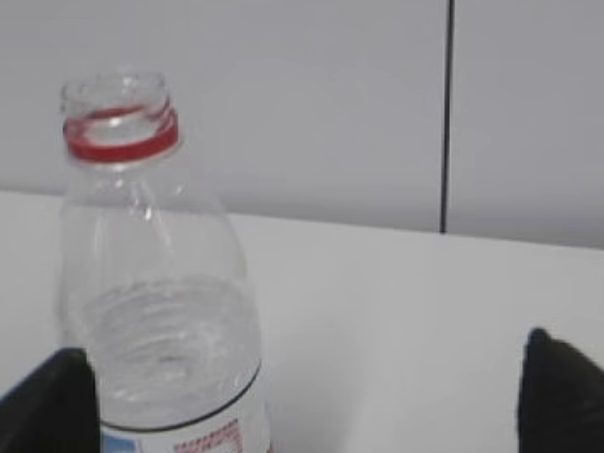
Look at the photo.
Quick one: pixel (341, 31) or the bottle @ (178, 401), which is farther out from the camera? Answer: pixel (341, 31)
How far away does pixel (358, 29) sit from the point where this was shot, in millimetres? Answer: approx. 518 mm
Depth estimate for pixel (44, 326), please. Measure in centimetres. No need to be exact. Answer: approx. 50 cm
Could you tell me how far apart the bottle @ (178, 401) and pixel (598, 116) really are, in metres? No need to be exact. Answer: approx. 0.36 m
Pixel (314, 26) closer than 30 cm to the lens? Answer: no
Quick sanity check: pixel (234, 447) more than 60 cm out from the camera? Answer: no
